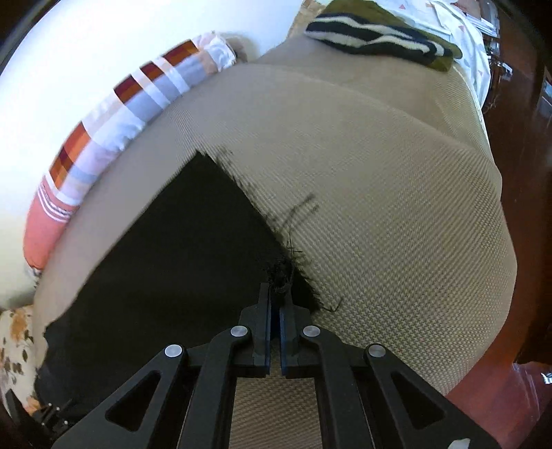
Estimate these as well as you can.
Depth check: which is nearer the camera, the surface at (326, 132) or the surface at (339, 311)?
=> The surface at (339, 311).
Would the surface at (412, 135) be farther from the viewpoint than the surface at (358, 103)?
=> No.
Please compute the straight-line distance between the surface at (326, 132) and the surface at (147, 322). I need it in centimeters.
=> 20.5 centimeters.
Distance of the surface at (452, 180) from the lens, in centimeters?
=> 10.0 centimeters.
Please tell me the depth of the surface at (399, 121) as seen from the camera. I need it in centimeters.
=> 13.5 centimeters.
Camera distance of the surface at (147, 322), in centimeters?
=> 13.4 centimeters.
Can you measure the surface at (412, 135) to the surface at (358, 103), in centimeters?
=> 6.2 centimeters.
